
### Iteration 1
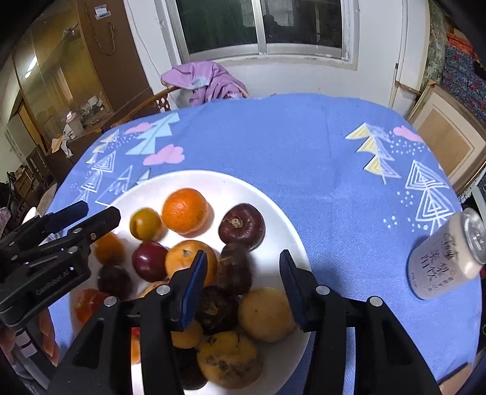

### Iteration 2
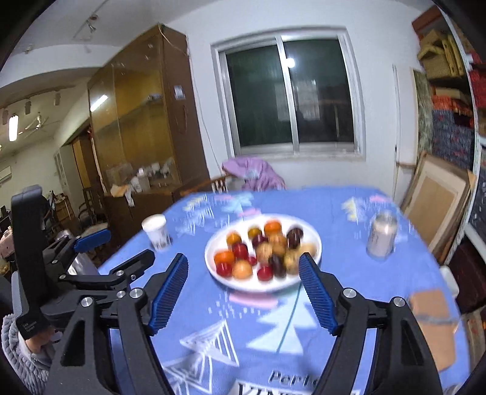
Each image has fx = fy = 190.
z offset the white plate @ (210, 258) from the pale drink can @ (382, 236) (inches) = 4.1
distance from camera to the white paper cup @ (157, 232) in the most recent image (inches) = 18.5
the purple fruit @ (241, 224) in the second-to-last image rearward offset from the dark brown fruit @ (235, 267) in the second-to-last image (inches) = 1.4
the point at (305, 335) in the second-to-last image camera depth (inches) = 3.9
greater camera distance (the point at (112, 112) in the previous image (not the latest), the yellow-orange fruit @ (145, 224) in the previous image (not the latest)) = point at (112, 112) in the previous image (not the latest)
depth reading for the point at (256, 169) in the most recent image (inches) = 49.6
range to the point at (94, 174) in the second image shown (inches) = 113.7
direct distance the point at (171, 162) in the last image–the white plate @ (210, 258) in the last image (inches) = 45.7
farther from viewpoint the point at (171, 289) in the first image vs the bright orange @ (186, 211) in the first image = bright orange @ (186, 211) in the first image
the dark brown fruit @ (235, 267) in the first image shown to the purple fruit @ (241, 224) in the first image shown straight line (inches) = 1.7
